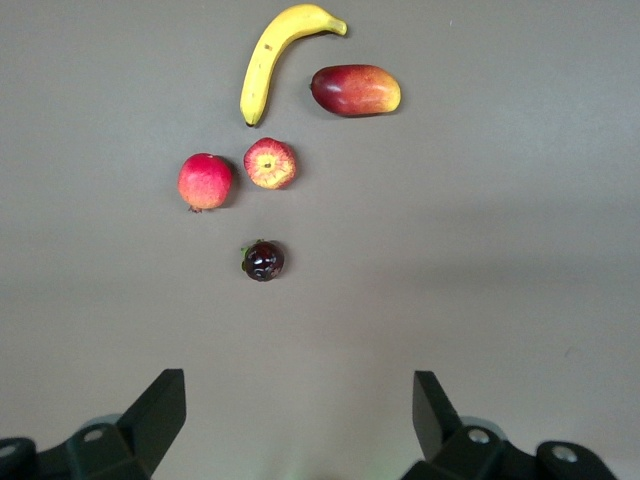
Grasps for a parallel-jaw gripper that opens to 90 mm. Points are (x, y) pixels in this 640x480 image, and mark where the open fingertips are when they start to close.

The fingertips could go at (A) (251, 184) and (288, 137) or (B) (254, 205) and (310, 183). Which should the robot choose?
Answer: A

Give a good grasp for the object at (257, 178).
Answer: [[273, 131], [273, 194]]

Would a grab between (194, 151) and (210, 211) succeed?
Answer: Yes

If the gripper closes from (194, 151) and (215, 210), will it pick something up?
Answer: Yes

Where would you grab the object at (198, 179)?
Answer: [[202, 149], [211, 211]]

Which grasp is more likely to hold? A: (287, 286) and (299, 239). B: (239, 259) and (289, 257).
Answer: B

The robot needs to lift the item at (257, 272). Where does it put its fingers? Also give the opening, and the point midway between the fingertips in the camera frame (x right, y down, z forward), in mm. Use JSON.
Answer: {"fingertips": [[246, 242], [283, 276]], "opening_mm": 78, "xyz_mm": [-89, 23, 596]}

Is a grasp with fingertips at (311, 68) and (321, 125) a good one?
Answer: No

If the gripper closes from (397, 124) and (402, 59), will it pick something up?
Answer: No

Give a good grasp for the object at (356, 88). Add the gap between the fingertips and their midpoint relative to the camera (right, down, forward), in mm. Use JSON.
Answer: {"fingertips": [[354, 123], [355, 60]], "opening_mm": 83, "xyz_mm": [44, -210, 534]}

